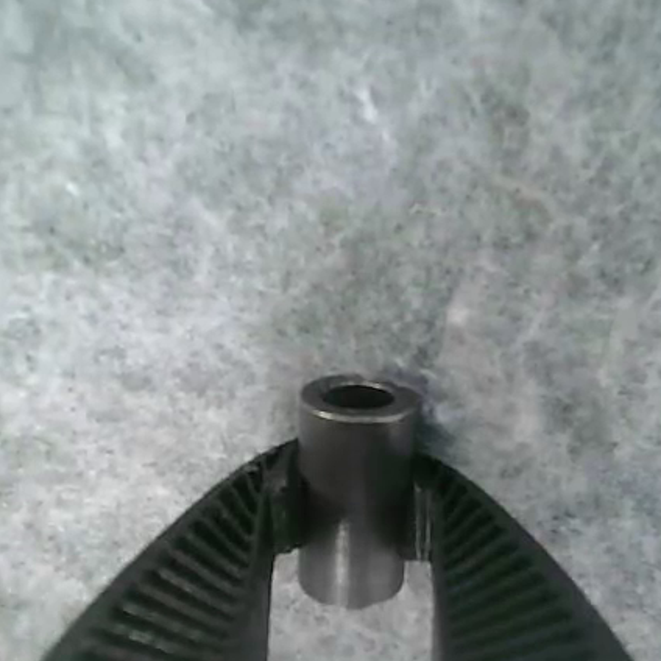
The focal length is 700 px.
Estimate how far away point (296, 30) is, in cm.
10.4
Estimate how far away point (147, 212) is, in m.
0.114
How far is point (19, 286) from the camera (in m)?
0.119
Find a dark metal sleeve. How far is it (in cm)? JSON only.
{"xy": [356, 421], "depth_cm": 10.5}
